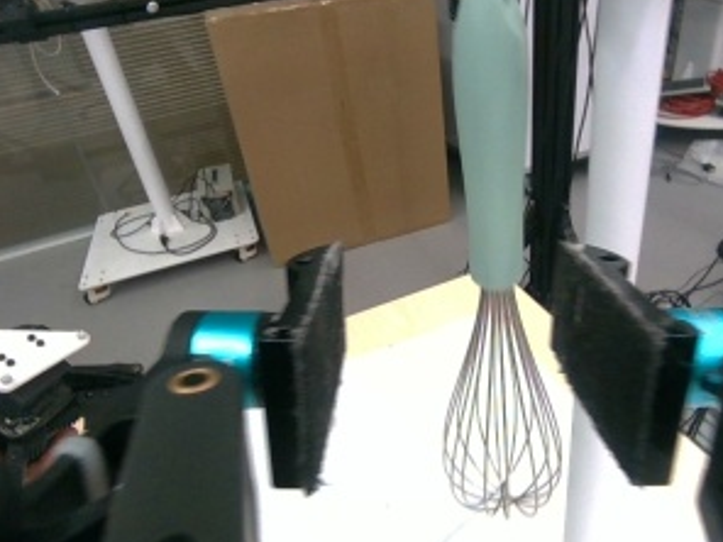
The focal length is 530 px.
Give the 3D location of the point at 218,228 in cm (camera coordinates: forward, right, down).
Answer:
(221.9, -58.1, -17.6)

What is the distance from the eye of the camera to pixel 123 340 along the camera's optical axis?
1.82 metres

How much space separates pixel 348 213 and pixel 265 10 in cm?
74.2

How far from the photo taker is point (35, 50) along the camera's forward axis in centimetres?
217.5

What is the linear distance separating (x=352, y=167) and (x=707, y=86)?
5.646ft

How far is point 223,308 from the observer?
1.88 m

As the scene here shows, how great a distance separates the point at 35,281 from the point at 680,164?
2.79 metres

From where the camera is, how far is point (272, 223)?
1971 millimetres

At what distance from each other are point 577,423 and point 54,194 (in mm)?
2697

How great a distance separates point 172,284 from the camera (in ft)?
6.79

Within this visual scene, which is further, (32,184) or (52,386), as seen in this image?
(32,184)

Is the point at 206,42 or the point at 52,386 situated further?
the point at 206,42

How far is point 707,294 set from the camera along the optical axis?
5.068 ft

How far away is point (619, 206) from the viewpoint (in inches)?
6.65

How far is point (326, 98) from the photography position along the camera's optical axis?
5.854 ft

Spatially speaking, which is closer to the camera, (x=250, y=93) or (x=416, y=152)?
(x=250, y=93)

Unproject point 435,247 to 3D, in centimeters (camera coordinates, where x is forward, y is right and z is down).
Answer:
(202.6, 28.8, -8.9)
